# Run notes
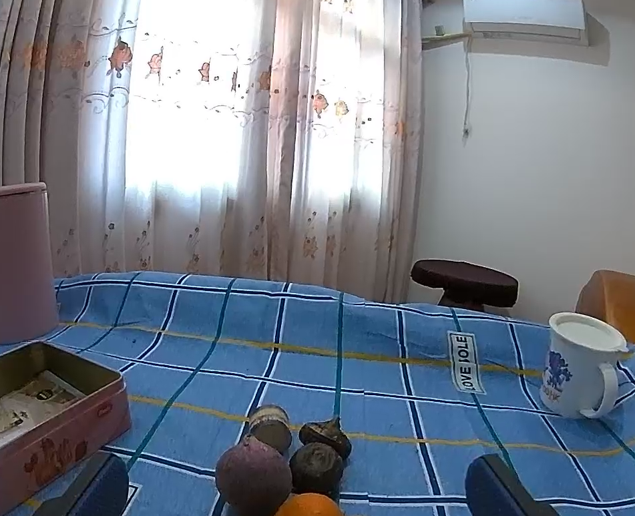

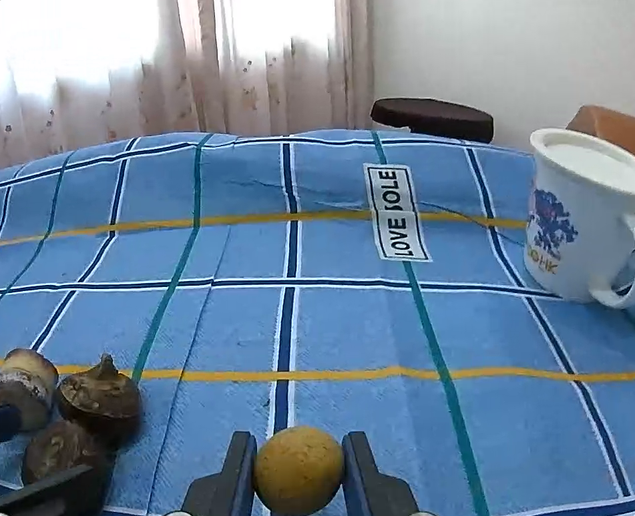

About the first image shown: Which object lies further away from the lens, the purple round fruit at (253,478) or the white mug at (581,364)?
The white mug.

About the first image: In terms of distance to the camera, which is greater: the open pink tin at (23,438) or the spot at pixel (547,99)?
The spot at pixel (547,99).

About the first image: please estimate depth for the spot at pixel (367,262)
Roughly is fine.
231 centimetres.

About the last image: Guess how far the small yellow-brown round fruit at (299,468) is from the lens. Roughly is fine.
10 centimetres.

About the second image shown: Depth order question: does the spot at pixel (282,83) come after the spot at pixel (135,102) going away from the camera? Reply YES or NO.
YES.

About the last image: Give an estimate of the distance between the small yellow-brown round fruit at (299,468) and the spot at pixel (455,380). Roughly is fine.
11 centimetres.

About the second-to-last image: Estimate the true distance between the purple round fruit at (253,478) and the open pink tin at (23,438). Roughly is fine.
16 centimetres.

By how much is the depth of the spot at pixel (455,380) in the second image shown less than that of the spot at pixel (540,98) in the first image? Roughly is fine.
198 centimetres.

